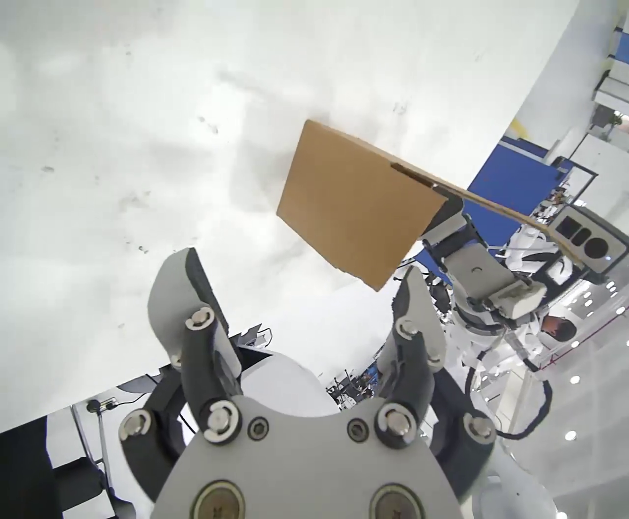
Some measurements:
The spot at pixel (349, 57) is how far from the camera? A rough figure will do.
16 centimeters
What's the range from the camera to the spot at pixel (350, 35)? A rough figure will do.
15 centimeters
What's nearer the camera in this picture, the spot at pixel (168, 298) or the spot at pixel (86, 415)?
the spot at pixel (168, 298)
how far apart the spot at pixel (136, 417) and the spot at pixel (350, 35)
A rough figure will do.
24 centimeters
